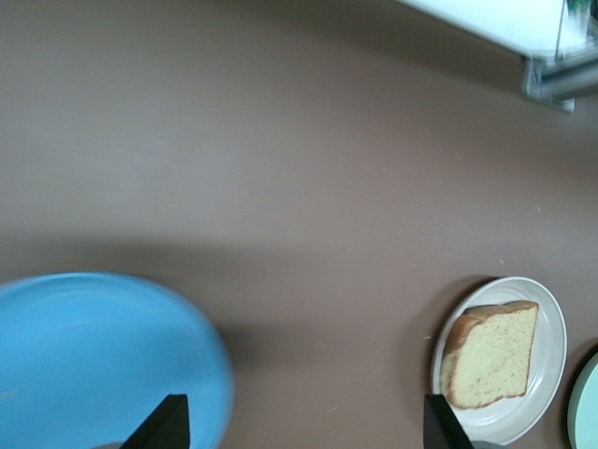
Would the beige plate near (553,341) be cut away before the middle if you cropped the photo bit by bit from its right side?
(1) yes
(2) no
1
Were the photo reflected across its vertical midline, where would the blue plate near (94,360) end up, right or left?
(1) right
(2) left
1
